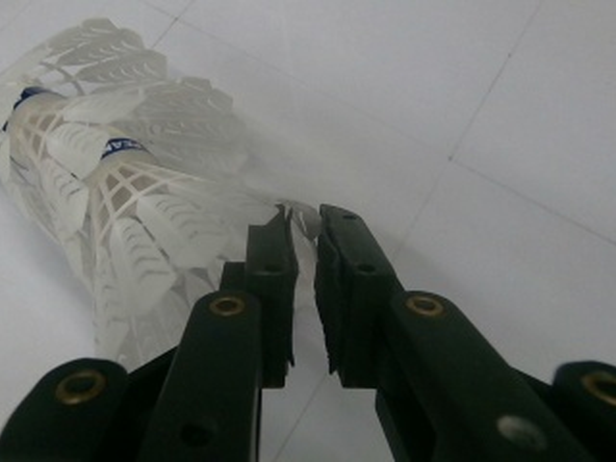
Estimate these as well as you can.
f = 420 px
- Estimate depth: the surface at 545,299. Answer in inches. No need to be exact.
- Roughly 5 inches
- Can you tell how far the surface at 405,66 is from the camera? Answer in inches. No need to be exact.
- Roughly 6 inches
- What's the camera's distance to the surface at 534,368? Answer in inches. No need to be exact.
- Roughly 5 inches
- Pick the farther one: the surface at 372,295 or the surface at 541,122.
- The surface at 541,122
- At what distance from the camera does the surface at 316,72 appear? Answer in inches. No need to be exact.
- Roughly 6 inches
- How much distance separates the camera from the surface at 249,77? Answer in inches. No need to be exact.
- Roughly 6 inches
